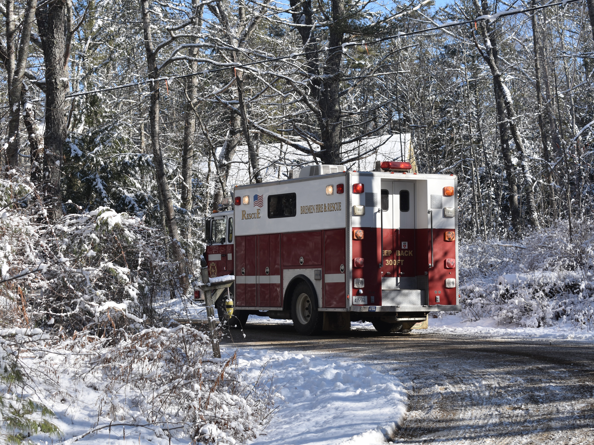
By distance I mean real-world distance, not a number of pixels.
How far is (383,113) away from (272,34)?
23.1ft

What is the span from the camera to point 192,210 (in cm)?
7171

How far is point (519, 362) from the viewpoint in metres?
18.4

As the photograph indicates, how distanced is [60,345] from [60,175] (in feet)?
45.1

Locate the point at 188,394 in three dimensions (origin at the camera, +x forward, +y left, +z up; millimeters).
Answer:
(12614, 1022, -1623)

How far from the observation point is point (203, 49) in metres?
57.6

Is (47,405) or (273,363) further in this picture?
(273,363)

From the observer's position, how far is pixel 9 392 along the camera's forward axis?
11.6 meters

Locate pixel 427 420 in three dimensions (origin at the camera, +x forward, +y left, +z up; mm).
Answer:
(12581, -1231, -1867)

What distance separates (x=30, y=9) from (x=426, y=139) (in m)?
47.4

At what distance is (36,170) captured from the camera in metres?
26.2

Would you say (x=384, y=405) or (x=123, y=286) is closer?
(x=384, y=405)

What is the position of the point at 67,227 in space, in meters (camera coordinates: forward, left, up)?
(16.98, 2.91, -0.06)

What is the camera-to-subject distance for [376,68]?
152ft

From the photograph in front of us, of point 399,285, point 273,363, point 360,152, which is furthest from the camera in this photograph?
point 360,152

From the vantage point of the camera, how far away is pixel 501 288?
31.6 meters

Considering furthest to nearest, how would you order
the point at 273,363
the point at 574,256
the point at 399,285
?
the point at 574,256 > the point at 399,285 > the point at 273,363

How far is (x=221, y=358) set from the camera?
15.1 metres

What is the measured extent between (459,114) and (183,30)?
31056 mm

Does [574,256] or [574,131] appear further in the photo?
[574,131]

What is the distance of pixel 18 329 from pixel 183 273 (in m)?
10.3

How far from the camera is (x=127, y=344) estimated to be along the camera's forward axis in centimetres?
1335

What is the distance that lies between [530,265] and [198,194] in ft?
131
